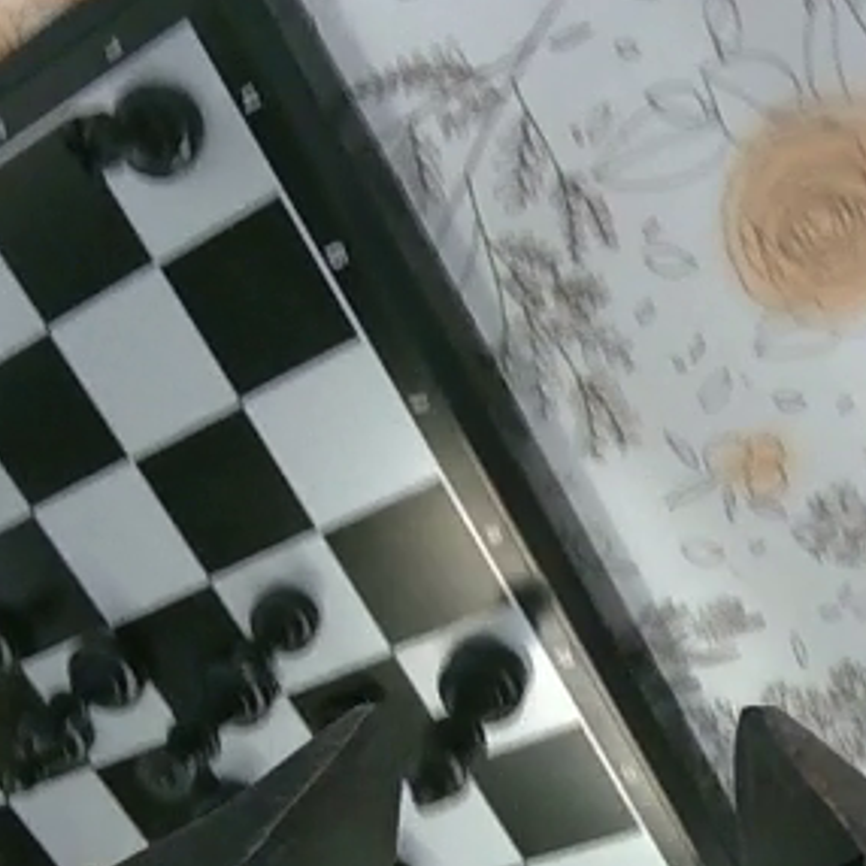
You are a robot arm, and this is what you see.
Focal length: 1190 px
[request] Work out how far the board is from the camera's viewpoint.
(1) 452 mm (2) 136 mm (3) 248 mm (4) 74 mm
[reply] 3
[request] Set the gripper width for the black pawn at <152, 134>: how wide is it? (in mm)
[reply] 17 mm
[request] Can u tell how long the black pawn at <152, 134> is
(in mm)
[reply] 26 mm
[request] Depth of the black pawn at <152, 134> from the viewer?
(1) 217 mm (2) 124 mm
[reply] 1
